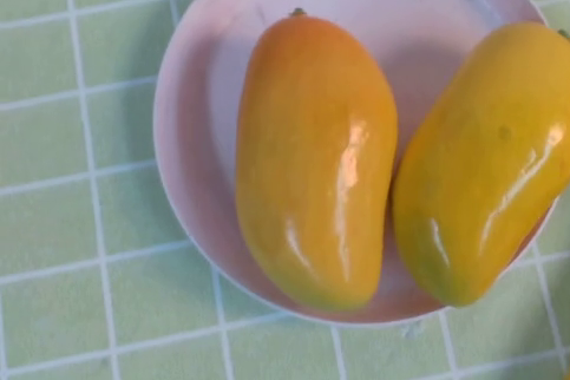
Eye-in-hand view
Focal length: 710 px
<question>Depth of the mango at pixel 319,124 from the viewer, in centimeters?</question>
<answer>Around 26.9 cm.</answer>
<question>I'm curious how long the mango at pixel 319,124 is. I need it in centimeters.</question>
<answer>Roughly 11.1 cm at its longest.</answer>
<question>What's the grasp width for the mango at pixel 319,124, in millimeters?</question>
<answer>I'd put it at 62 mm.</answer>
